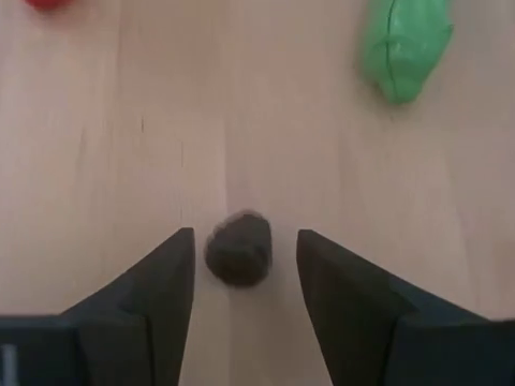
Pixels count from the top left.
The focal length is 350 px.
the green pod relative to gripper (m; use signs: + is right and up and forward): [0.064, 0.068, 0.052]
